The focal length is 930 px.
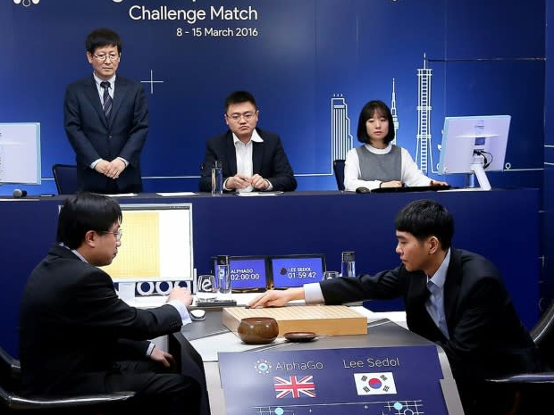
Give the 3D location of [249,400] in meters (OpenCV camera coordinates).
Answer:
(-0.08, 0.58, 2.80)

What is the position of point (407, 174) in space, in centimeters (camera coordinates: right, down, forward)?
(84, -21, 599)

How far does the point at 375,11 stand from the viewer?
26.1ft

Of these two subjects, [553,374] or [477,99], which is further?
[477,99]

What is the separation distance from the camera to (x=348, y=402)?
9.26 feet

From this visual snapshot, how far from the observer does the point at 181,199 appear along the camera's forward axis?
511 cm

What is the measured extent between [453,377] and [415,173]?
120 inches

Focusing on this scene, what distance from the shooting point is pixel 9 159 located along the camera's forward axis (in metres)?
5.23

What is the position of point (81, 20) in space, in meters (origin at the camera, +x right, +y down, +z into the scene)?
(-1.62, -1.55, 7.66)

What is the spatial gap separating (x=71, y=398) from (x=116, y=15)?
5.21 meters

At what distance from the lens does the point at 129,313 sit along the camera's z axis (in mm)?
3209

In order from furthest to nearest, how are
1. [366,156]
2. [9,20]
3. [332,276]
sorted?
[9,20], [366,156], [332,276]

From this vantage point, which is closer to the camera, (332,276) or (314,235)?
(332,276)

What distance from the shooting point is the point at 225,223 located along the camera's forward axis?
514 cm

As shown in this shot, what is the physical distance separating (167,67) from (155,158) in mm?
770

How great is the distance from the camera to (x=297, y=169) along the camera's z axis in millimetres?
7992

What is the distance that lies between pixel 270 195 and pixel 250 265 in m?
1.14

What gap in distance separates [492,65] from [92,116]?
3774 mm

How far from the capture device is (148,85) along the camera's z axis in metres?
7.74

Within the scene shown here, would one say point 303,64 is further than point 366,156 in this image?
Yes

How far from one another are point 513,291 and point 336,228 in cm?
115

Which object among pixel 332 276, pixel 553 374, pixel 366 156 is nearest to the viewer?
pixel 553 374

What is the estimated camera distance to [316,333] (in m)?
3.26
